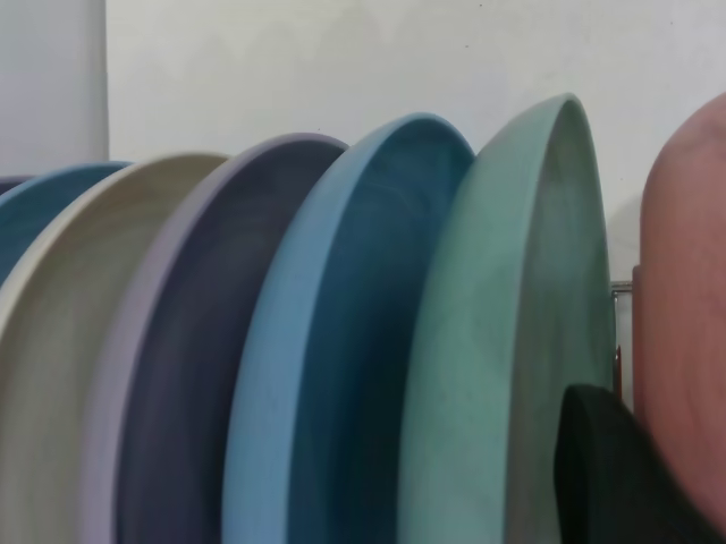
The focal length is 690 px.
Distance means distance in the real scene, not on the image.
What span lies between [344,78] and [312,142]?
0.153m

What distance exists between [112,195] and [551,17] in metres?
0.211

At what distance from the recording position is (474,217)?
136 millimetres

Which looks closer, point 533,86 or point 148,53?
point 533,86

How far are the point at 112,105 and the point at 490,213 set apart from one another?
0.309m

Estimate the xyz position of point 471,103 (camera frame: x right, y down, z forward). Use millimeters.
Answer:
(46, -82, 321)

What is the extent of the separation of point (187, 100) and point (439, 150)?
0.213 meters

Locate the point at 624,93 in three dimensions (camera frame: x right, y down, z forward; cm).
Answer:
(10.8, -8.0, 29.8)

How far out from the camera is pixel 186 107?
1.213 feet

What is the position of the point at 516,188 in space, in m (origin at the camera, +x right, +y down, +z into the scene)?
(0.029, -0.018, 0.136)

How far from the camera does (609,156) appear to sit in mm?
301

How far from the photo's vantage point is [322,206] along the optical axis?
0.148m

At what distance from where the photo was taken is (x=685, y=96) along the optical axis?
0.290 metres

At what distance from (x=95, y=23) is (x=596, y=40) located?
262 mm

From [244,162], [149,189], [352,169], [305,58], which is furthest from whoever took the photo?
[305,58]

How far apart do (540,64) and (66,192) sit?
0.205m

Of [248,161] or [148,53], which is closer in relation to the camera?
[248,161]

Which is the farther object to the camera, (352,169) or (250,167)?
(250,167)

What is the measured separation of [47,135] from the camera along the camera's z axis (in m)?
0.359

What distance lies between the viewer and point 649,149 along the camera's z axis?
295 millimetres

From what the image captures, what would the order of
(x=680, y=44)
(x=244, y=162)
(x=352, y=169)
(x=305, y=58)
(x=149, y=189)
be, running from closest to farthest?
(x=352, y=169) → (x=244, y=162) → (x=149, y=189) → (x=680, y=44) → (x=305, y=58)

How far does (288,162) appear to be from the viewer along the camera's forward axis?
194mm

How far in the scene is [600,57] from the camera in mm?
301
